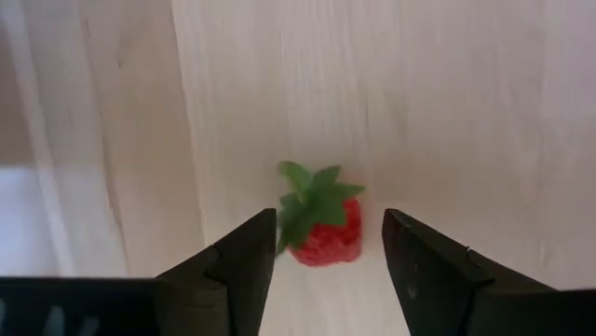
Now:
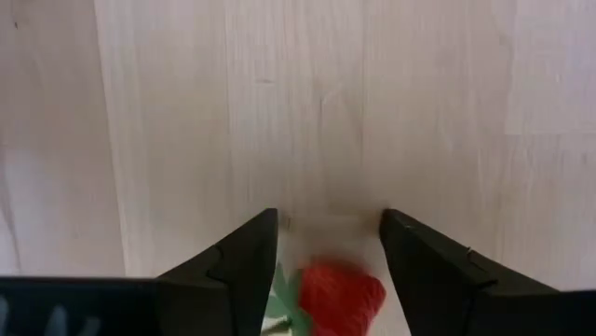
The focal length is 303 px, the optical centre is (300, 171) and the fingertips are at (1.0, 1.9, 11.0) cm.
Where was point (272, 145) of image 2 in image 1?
[326, 146]
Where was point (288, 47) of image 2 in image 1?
[335, 59]
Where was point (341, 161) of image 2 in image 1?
[385, 155]
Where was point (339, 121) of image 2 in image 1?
[384, 121]
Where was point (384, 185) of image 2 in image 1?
[423, 174]
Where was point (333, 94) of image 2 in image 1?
[377, 98]
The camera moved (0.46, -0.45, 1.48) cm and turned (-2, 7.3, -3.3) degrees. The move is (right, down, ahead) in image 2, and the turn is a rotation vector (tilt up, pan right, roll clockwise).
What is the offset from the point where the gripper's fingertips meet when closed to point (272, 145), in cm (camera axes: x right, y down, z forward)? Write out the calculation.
Match in image 1: (326, 146)
Lens distortion: small
Without the rotation = (326, 146) rotated by (2, -7.3, 3.3) degrees = (289, 136)
Shift in x = 289 − 272 = 17 px
Pixels from centre = 289 − 300 = -11 px
Depth = (focal length × move right − pixels from centre × move ahead) ÷ shift = (303 × 0.46 − (-11) × 1.48) ÷ 17 = (139.38 − (-16.28)) ÷ 17 = 155.66 ÷ 17 = 9.2 cm
Right of the camera = (x − centre x) × depth ÷ focal length = (272 − 300) × 9.2 ÷ 303 = -0.9 cm
Down from the camera = (y − centre y) × depth ÷ focal length = (145 − 171) × 9.2 ÷ 303 = -0.8 cm
From the fingertips = (right, down, depth) − fingertips = (-0.9, -0.8, 9.2) − (1.0, 1.9, 11.0) = (-1.9, -2.7, -1.8) cm
Between the fingers? no
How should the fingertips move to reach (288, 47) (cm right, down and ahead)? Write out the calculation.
Match in image 1: (335, 59)
Lens distortion: small
Without the rotation = (335, 59) rotated by (2, -7.3, 3.3) degrees = (303, 49)
Shift in x = 303 − 288 = 15 px
Pixels from centre = 303 − 300 = 3 px
Depth = (focal length × move right − pixels from centre × move ahead) ÷ shift = (303 × 0.46 − 3 × 1.48) ÷ 15 = (139.38 − 4.44) ÷ 15 = 134.94 ÷ 15 = 9.0 cm
Right of the camera = (x − centre x) × depth ÷ focal length = (288 − 300) × 9.0 ÷ 303 = -0.4 cm
Down from the camera = (y − centre y) × depth ÷ focal length = (47 − 171) × 9.0 ÷ 303 = -3.7 cm
From the fingertips = (right, down, depth) − fingertips = (-0.4, -3.7, 9.0) − (1.0, 1.9, 11.0) = (-1.4, -5.6, -2.0) cm
Between the fingers? no
